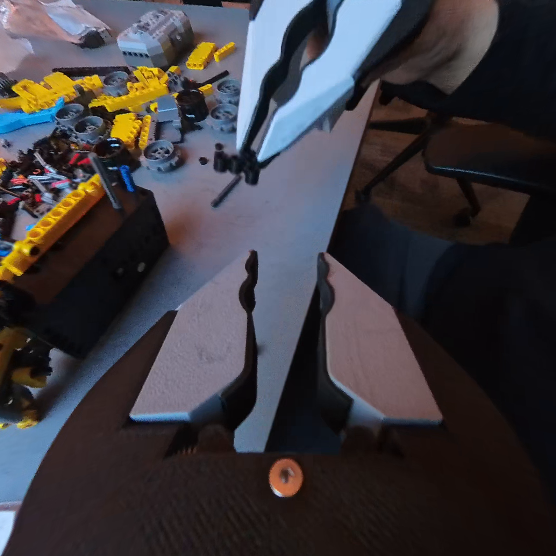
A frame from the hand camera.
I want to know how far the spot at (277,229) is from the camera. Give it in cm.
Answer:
24 centimetres
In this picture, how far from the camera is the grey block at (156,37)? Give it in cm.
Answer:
35 centimetres
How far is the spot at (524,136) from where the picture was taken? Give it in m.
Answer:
0.31 metres
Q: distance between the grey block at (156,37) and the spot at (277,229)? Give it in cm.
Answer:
32 centimetres
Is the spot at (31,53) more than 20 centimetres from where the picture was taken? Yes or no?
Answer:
yes
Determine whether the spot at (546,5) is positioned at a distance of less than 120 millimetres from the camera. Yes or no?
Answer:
no
